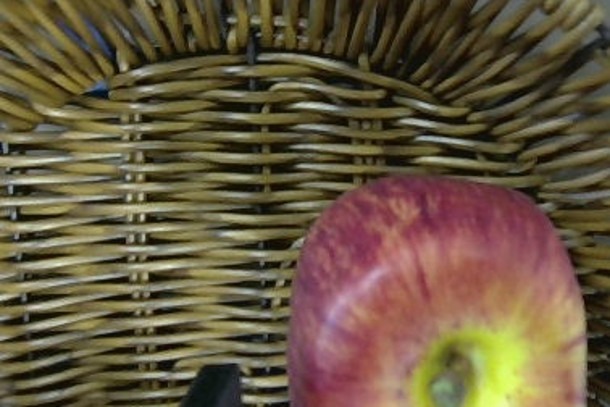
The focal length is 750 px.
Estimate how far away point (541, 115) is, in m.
0.198
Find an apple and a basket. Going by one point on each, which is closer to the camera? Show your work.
Apple: pixel (436, 338), depth ≈ 14.7 cm
Basket: pixel (131, 84), depth ≈ 19.9 cm
Depths: 14.7 < 19.9
Answer: apple
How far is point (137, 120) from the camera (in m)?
0.201
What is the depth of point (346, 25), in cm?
19.0
